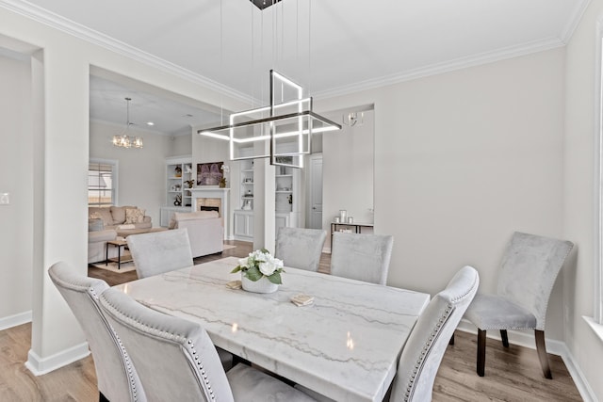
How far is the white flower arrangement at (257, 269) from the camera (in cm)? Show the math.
Endpoints: (231, 271), (284, 271)
Real size ≈ 30.6 cm
Apparent size = 284 - 231 = 53 px
Focal length ≈ 300 px
Distance = focal length × real size / apparent size = 300 × 30.6 / 53 = 173.2 cm
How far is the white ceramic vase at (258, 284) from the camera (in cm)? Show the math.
Endpoints: (240, 281), (280, 285)
Real size ≈ 22.7 cm
Apparent size = √((280 - 240)² + (285 - 281)²) = 40 px
Distance = focal length × real size / apparent size = 300 × 22.7 / 40 = 170.2 cm
